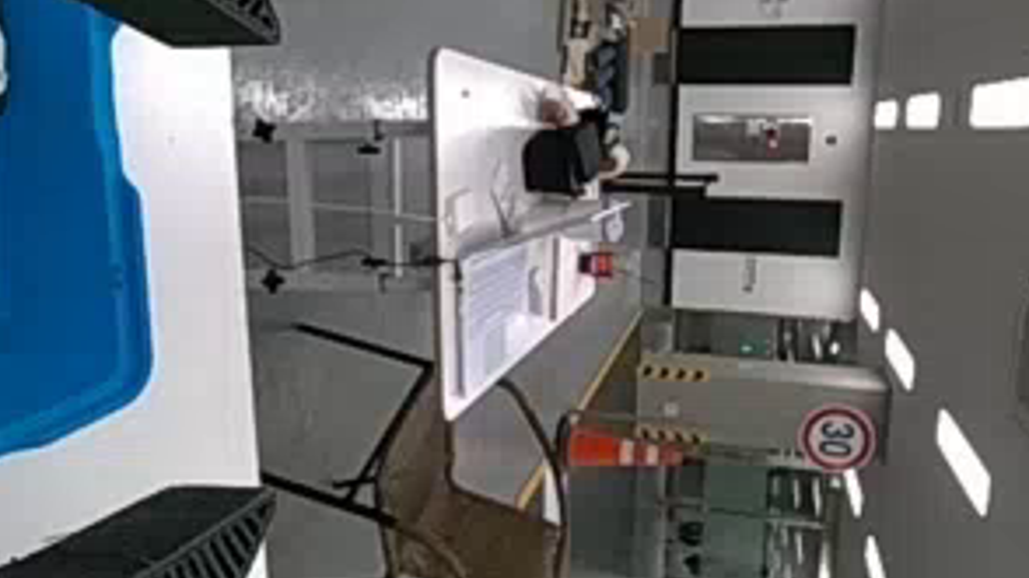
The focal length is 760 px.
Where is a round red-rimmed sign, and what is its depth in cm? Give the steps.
Position in the image: (834, 439)
Edges: (799, 439), (873, 439)
Size in the image = 873 − 799 = 74 px
Real size ≈ 45.4 cm
Depth = focal length × real size / size in the image = 760 × 45.4 / 74 = 466.3 cm
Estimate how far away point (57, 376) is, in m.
0.403
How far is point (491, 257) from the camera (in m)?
1.365
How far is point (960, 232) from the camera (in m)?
5.551
